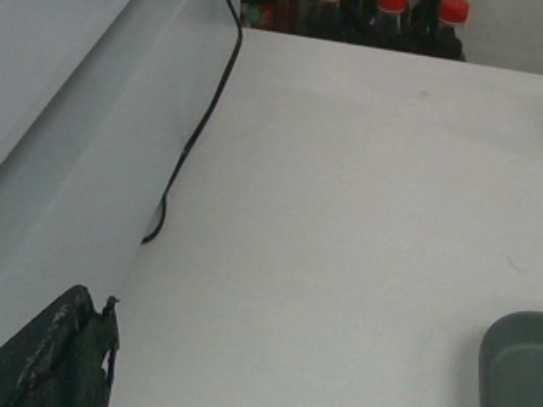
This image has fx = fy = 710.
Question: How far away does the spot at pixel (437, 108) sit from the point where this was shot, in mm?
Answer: 519 millimeters.

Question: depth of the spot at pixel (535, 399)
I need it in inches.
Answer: Close to 12.8 inches.

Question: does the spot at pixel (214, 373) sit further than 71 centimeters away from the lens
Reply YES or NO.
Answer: NO

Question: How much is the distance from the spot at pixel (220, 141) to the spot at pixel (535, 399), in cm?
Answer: roughly 25.1 centimeters

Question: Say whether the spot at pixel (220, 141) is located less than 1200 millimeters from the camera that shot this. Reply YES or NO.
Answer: YES

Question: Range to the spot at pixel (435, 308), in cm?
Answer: It's about 37.1 centimeters away.

